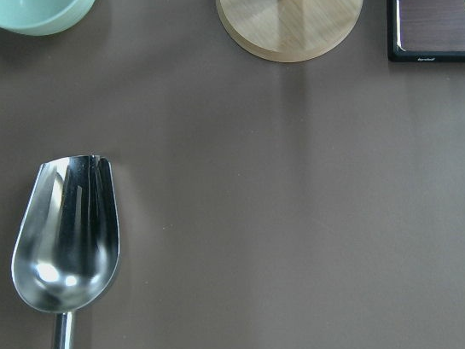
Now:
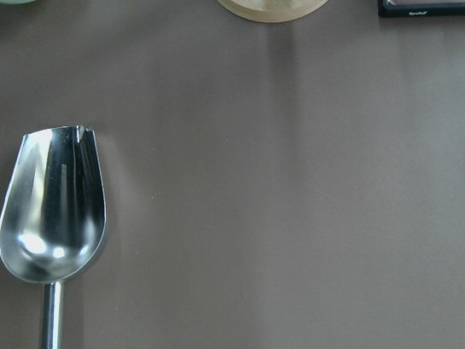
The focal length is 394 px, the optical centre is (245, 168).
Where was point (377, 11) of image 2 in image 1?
[387, 55]
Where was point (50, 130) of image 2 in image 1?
[67, 159]
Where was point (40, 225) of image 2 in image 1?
[53, 253]
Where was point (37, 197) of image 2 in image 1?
[51, 225]
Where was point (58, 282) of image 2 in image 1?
[70, 312]
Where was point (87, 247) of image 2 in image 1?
[99, 275]
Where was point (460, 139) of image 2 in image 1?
[464, 181]
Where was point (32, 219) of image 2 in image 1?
[46, 247]
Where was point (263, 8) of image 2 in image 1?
[277, 48]
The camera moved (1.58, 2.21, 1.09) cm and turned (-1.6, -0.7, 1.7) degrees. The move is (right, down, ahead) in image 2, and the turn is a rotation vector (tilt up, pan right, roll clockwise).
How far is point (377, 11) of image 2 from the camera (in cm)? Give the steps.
In image 1: (387, 55)
Lens distortion: small
Corrected for the turn = (387, 55) rotated by (1.6, 0.7, -1.7) degrees = (390, 38)
Disparity in y = 38 - 11 = 27 px
Pixels from centre = 38 - 168 = -130 px
Depth = (focal length × move down - pixels from centre × move ahead) / disparity = (394 × 2.21 - (-130) × 1.09) / 27 = (870.74 - (-141.7)) / 27 = 1012.44 / 27 = 37.5 cm
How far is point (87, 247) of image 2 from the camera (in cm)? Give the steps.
In image 1: (99, 275)
Lens distortion: small
Corrected for the turn = (99, 275) rotated by (1.6, 0.7, -1.7) degrees = (109, 267)
Disparity in x = 109 - 87 = 22 px
Pixels from centre = 109 - 245 = -136 px
Depth = (focal length × move right - pixels from centre × move ahead) / disparity = (394 × 1.58 - (-136) × 1.09) / 22 = (622.52 - (-148.24)) / 22 = 770.76 / 22 = 35.0 cm
